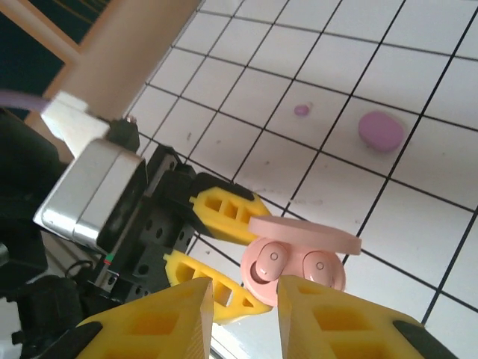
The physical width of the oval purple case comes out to 6cm.
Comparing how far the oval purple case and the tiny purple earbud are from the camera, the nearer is the oval purple case.
